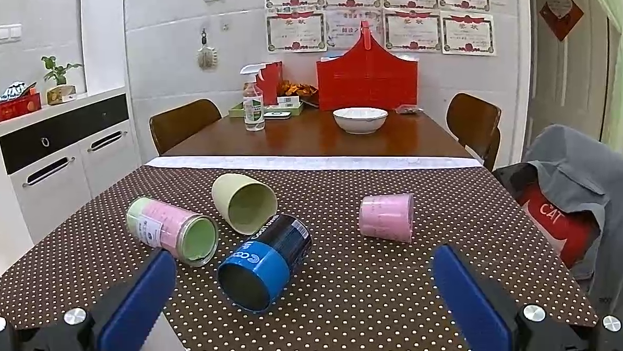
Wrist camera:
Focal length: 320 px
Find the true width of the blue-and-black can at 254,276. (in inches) Looks like 2.5 in.
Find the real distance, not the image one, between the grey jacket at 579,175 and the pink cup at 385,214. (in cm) Straight line: 56.5 cm.
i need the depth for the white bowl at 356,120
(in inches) Around 36.3 in.
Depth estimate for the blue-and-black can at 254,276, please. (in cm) The camera is 29.2 cm from the blue-and-black can at 254,276.
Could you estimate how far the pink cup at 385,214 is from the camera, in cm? Estimated at 40.7 cm.
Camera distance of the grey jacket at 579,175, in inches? I'd estimate 21.8 in.
